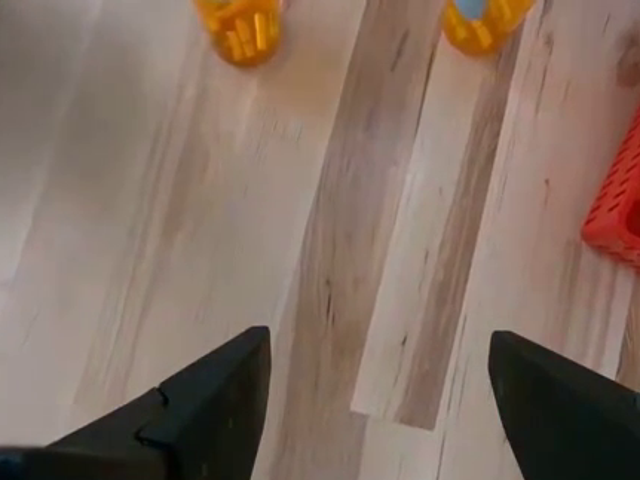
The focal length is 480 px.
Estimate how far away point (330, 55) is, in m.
0.26
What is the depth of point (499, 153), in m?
0.26
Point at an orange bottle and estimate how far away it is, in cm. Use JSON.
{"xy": [253, 36], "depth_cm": 24.2}
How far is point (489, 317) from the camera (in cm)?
24.8
